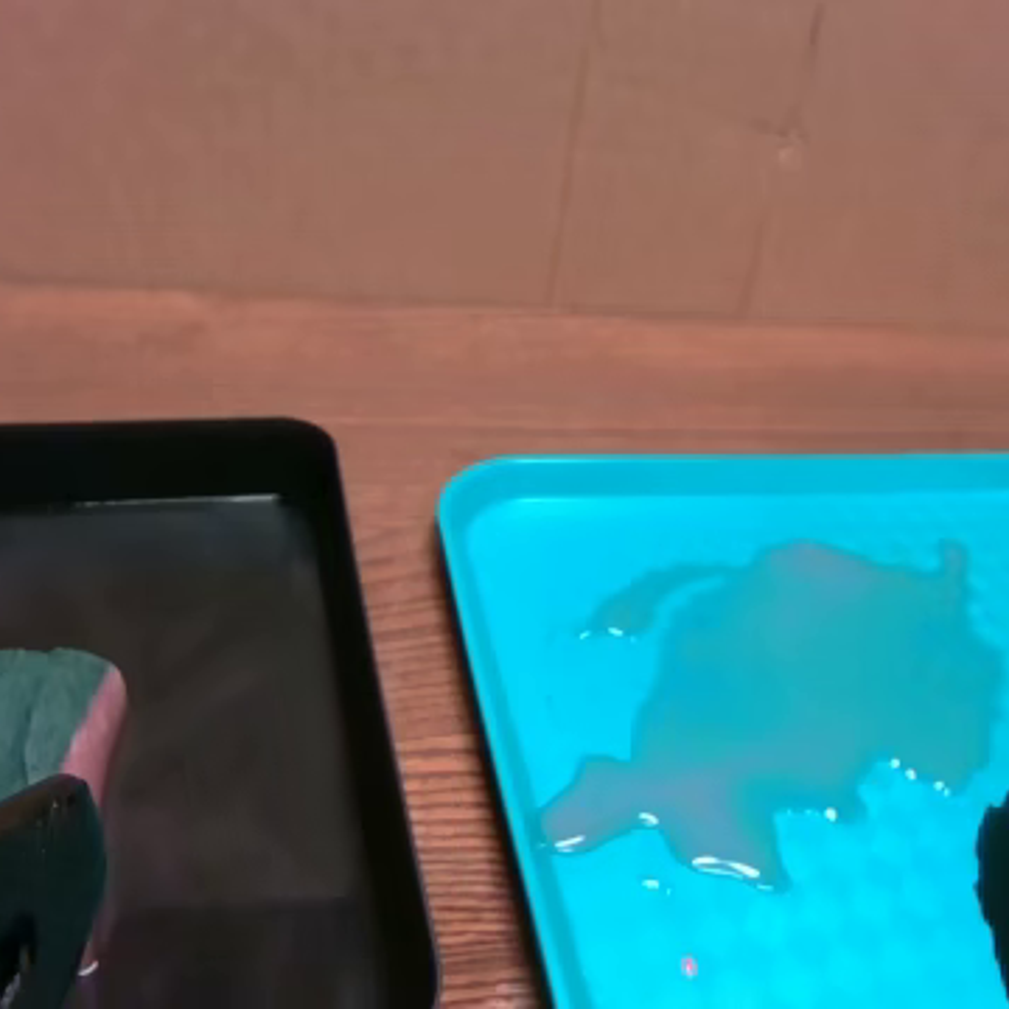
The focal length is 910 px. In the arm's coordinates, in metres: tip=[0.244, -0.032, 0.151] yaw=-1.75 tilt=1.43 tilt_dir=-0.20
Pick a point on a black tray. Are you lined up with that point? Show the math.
Black tray: pixel (127, 542)
Spot straight below the gripper: below the picture
Error right in the picture: about -0.145 m
Error up in the picture: about 0.235 m
Picture right, in the arm's axes = (cos(yaw), sin(yaw)) = (cos(-1.75), sin(-1.75)) = (-0.178, -0.984)
Picture up, in the arm's axes = (-sin(yaw), cos(yaw)) = (0.984, -0.178)
Move = error right * picture right + error up * picture up = -0.145 * (-0.178, -0.984) + 0.235 * (0.984, -0.178) = (0.257, 0.101) m
New position = tip + move = (0.244, -0.032) + (0.257, 0.101) = (0.501, 0.069) m
Length of the move = sqrt(0.257^2 + 0.101^2) = 0.276 m
Lined up (within 0.02 m)? 0.276 >= 0.02, so no
